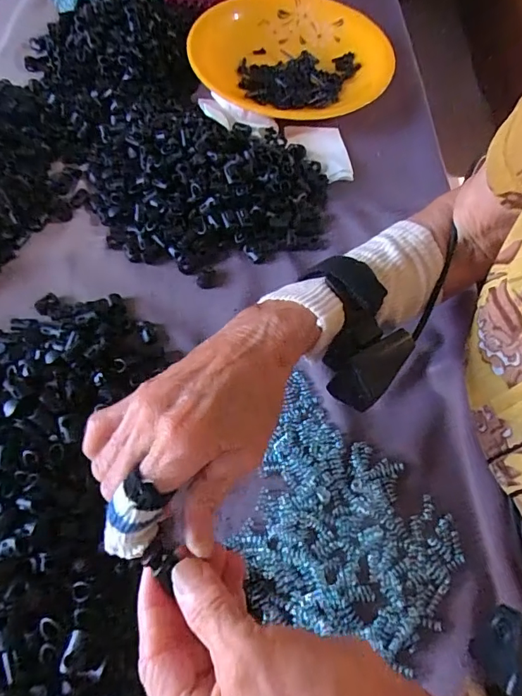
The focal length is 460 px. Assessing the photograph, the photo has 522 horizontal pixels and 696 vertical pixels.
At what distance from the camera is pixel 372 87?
20.09 inches

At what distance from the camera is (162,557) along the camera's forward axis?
241 mm

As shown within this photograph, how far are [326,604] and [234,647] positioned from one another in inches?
5.19

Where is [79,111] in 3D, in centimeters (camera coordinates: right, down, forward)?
(-20.1, -26.3, 49.9)

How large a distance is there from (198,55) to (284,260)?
0.290 meters

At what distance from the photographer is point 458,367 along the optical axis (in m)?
0.374

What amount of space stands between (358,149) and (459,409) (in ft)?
1.014

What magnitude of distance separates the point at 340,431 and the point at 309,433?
2.4 cm

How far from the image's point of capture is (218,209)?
0.434 m

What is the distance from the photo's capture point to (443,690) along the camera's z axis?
0.965ft

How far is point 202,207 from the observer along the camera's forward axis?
0.438 meters

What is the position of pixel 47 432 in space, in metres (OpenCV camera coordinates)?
(-0.149, 0.057, 0.343)

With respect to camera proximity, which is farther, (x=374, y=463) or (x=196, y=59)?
(x=196, y=59)

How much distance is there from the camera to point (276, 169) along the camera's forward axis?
453mm

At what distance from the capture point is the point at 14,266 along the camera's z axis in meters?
0.445

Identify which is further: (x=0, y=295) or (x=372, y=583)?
(x=0, y=295)

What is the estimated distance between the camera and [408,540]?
1.084 ft

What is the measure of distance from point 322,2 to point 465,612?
0.684m

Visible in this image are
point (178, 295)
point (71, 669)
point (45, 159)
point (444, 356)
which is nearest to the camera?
point (71, 669)

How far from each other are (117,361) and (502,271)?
0.958 feet

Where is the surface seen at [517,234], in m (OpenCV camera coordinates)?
(0.161, -0.072, 0.276)

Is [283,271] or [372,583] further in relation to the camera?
[283,271]

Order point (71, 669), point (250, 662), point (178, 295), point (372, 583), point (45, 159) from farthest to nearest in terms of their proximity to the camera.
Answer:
point (45, 159) > point (178, 295) > point (372, 583) > point (71, 669) > point (250, 662)
